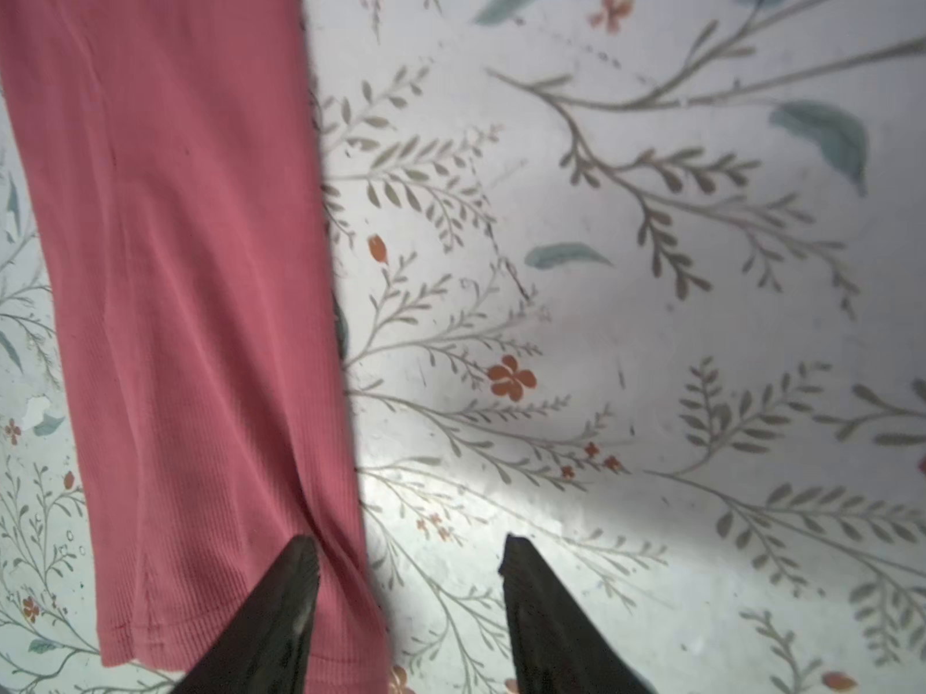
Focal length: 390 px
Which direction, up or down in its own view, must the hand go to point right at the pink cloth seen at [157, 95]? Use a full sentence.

In the camera picture, the vertical way to aim at the pink cloth is up.

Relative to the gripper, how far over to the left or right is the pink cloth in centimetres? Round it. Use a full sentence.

The lateral shift required before the jaws line up with the pink cloth is 10 cm to the left.

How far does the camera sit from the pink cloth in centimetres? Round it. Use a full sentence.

Seen from the camera, the pink cloth lies at a depth of 15 cm.

